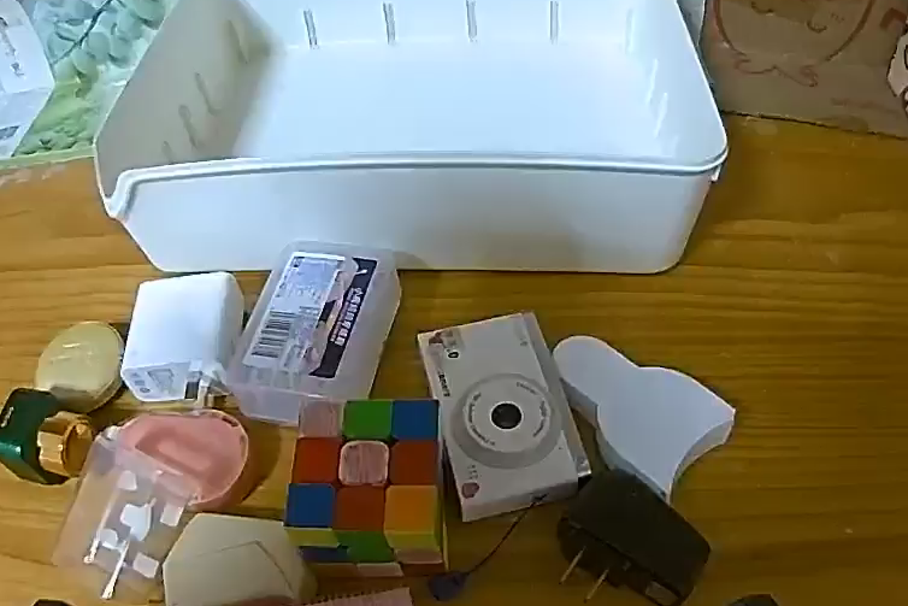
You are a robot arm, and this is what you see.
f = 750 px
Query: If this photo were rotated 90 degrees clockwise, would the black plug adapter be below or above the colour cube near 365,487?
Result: below
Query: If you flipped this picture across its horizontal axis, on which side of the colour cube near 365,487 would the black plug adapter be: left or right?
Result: right
